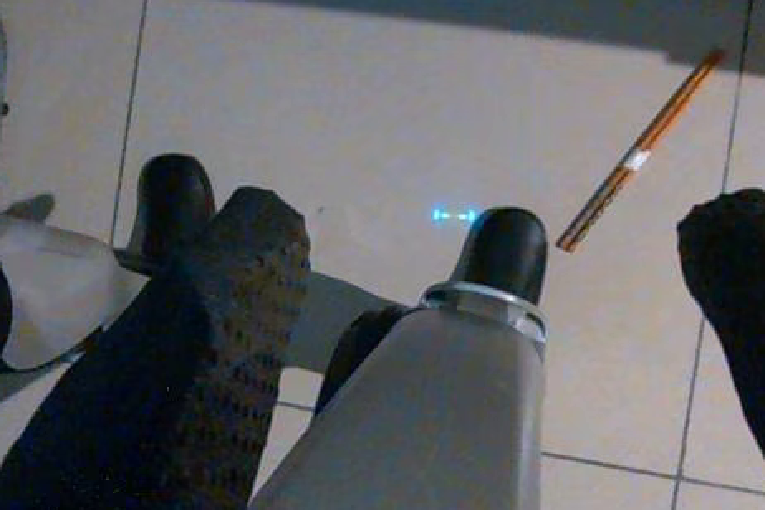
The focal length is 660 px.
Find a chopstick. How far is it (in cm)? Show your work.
Pixel: (635, 158)
Opposite edges: (563, 248), (721, 50)
Apparent size = sqrt((721 - 563)**2 + (248 - 50)**2) = 253 px
True size ~ 22.6 cm
Distance = focal length * true size / apparent size = 660 * 22.6 / 253 = 59.0 cm
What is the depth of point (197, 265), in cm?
7.5
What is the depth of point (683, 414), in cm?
57.4
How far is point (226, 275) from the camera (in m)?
0.075
